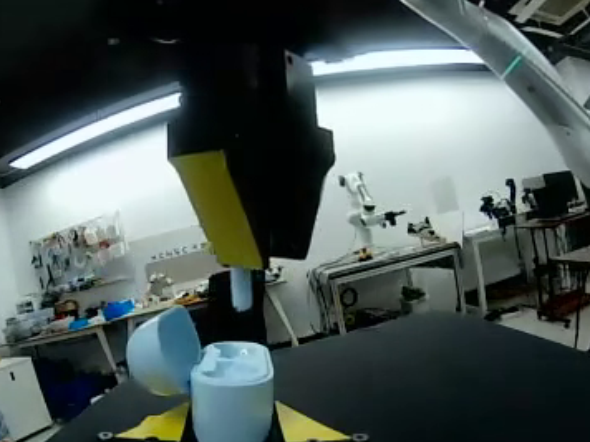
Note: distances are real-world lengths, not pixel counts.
The segment joining the spot at (206, 396) and the spot at (529, 269) has a length of 3.98 m.
The segment joining the spot at (105, 335) and the spot at (38, 164) has a length of 2.11 m.
The segment joining the spot at (421, 348) and the spot at (352, 252) has a length of 2.48 m.
Out of the spot at (324, 280) and the spot at (38, 164), closest to the camera is the spot at (324, 280).
The spot at (352, 252) appears at a camera distance of 2.93 m.
From the viewpoint of this photo, the spot at (105, 335) is 2.61 m away.
The distance from the camera to the spot at (529, 269) minus the distance to the spot at (421, 348) comes out to 2.64 m.
